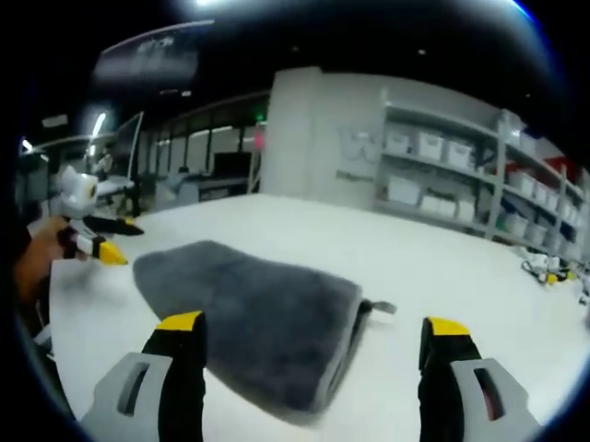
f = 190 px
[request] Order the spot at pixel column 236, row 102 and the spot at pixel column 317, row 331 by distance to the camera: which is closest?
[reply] The spot at pixel column 317, row 331
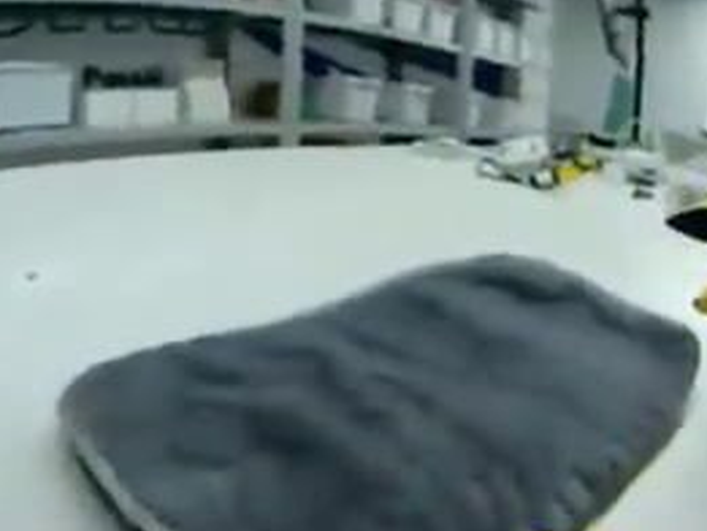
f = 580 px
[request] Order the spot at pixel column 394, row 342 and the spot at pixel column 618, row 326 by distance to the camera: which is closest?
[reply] The spot at pixel column 394, row 342
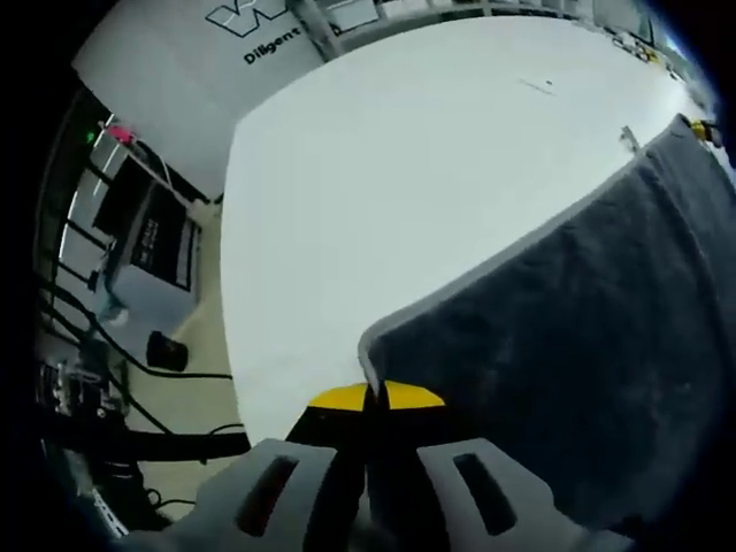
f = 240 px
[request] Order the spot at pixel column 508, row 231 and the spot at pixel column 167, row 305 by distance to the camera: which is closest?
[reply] The spot at pixel column 508, row 231
